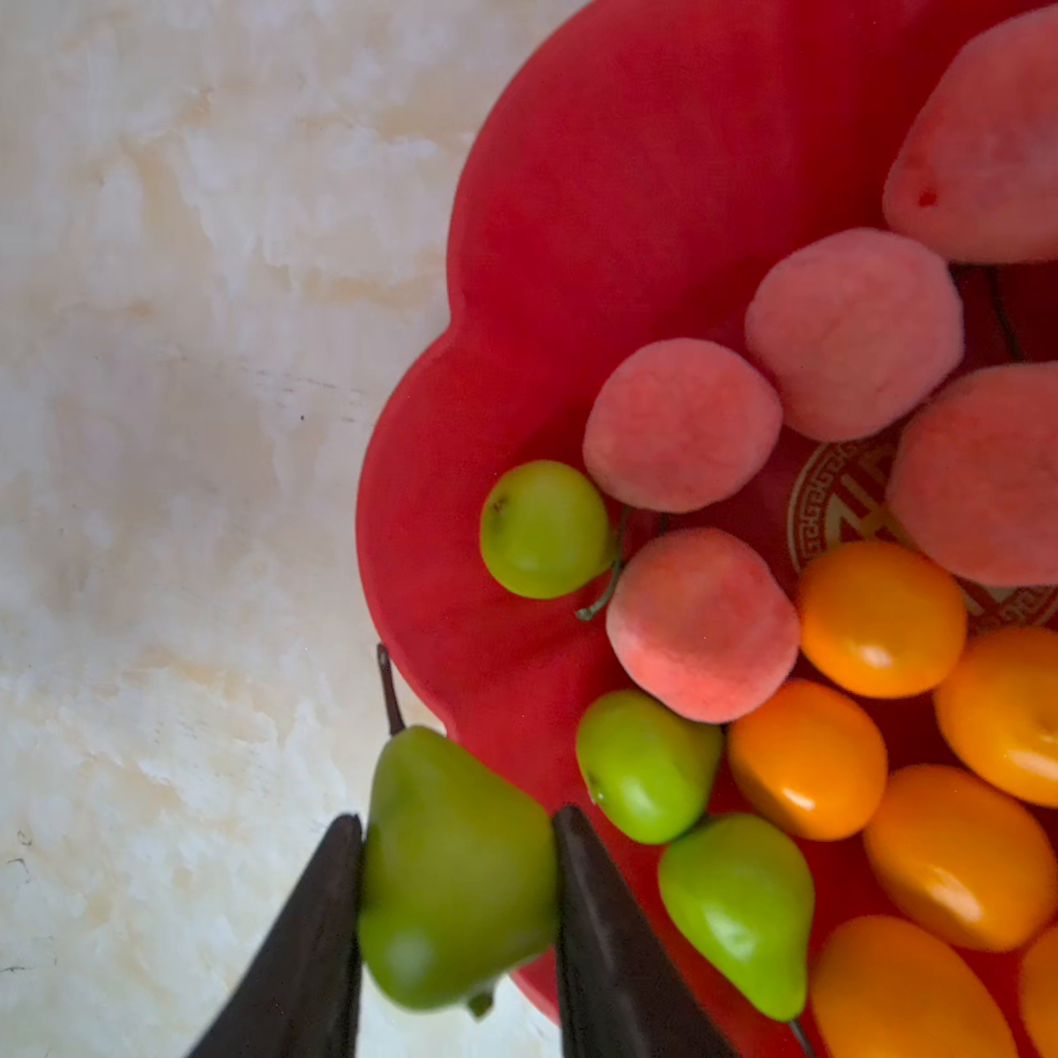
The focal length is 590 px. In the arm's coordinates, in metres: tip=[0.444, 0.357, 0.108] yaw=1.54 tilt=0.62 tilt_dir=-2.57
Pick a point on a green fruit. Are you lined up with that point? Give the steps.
Green fruit: at (649, 755)
Going straight down, the gripper lands at: (455, 844)
Gap right in the picture: about 0.025 m
Gap up in the picture: about -0.001 m
Picture right, in the arm's axes = (cos(yaw), sin(yaw)) = (cos(1.54), sin(1.54)) = (0.031, 1.000)
Picture up, in the arm's axes = (-sin(yaw), cos(yaw)) = (-1.000, 0.031)
Move = gap right * picture right + gap up * picture up = 0.025 * (0.031, 1.000) + (-0.001) * (-1.000, 0.031) = (0.002, 0.025) m
New position = tip + move = (0.444, 0.357) + (0.002, 0.025) = (0.446, 0.382) m
Distance to move = sqrt(0.002^2 + 0.025^2) = 0.025 m
Lined up (within 0.02 m)? 0.025 >= 0.02, so no
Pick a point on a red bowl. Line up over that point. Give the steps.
Red bowl: at (689, 137)
Going straight down, the gripper lands at: (455, 844)
Gap right in the picture: about 0.036 m
Gap up in the picture: about 0.128 m
Picture right, in the arm's axes = (cos(yaw), sin(yaw)) = (cos(1.54), sin(1.54)) = (0.031, 1.000)
Picture up, in the arm's axes = (-sin(yaw), cos(yaw)) = (-1.000, 0.031)
Move = gap right * picture right + gap up * picture up = 0.036 * (0.031, 1.000) + 0.128 * (-1.000, 0.031) = (-0.127, 0.040) m
New position = tip + move = (0.444, 0.357) + (-0.127, 0.040) = (0.317, 0.397) m
Distance to move = sqrt((-0.127)^2 + 0.040^2) = 0.133 m
Already lined up (within 0.02 m)? 0.133 >= 0.02, so no
